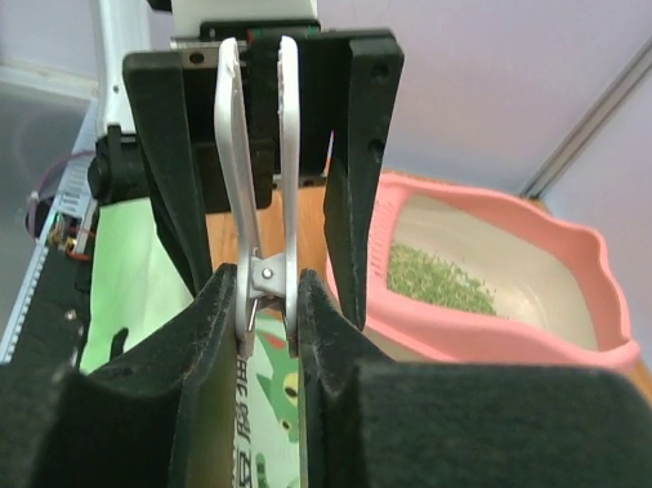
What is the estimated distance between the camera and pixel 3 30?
2.216 ft

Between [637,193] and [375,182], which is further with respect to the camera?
[637,193]

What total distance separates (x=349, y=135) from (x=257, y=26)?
0.187ft

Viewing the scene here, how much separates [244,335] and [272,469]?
0.899 ft

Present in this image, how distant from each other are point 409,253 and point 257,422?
430mm

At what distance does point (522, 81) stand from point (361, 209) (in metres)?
0.773

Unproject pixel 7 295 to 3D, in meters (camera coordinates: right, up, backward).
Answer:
(-0.319, -0.052, -0.481)

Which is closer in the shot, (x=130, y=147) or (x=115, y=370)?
(x=115, y=370)

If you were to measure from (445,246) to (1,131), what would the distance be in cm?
63.8

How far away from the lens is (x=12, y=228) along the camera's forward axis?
0.534 m

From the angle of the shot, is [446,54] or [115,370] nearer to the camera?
[115,370]

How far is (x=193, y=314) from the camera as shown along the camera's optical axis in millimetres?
103

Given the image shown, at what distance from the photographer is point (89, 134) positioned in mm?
670

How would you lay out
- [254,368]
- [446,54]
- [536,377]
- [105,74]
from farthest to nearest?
[446,54] > [105,74] > [254,368] > [536,377]

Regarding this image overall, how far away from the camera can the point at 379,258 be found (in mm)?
591

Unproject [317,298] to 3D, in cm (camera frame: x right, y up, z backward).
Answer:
(-0.2, -1.2, -11.7)

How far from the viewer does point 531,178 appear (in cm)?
104.0

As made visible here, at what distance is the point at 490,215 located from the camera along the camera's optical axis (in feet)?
2.353

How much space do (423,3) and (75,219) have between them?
57.6 cm

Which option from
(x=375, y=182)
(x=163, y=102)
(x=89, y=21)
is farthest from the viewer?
(x=89, y=21)

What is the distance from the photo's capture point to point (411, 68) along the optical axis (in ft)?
2.676

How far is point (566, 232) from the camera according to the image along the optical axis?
68.9 cm

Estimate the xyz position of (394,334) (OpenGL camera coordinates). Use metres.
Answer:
(0.070, -0.092, -0.524)
